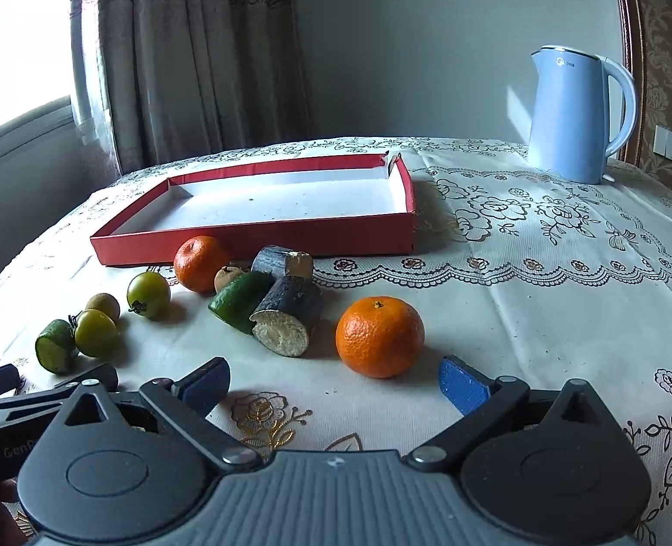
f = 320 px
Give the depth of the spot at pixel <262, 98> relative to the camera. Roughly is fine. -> 111 centimetres
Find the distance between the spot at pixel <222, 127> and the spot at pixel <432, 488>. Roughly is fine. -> 110 centimetres
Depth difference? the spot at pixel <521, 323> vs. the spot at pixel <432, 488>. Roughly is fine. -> 13 centimetres
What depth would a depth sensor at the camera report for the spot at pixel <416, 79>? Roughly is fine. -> 99 centimetres
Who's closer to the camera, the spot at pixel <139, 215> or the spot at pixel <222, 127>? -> the spot at pixel <139, 215>
